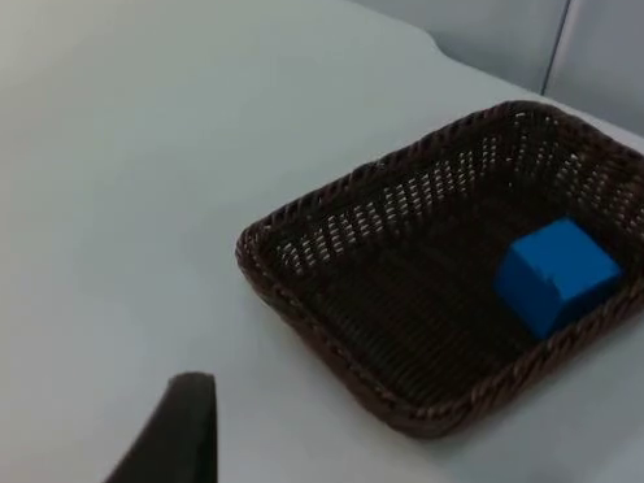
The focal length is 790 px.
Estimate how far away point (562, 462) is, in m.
0.474
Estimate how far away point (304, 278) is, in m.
0.557
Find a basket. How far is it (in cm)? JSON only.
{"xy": [460, 264], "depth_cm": 57.1}
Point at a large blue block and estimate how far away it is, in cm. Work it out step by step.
Pixel: (556, 272)
Edge pixels: (514, 312), (593, 240)
Size in pixels = √((593 − 514)² + (312 − 240)²) = 107 px
Actual size ≈ 6.7 cm
Depth = focal length × actual size / size in pixels = 790 × 6.7 / 107 = 49.5 cm
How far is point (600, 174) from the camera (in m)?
0.583
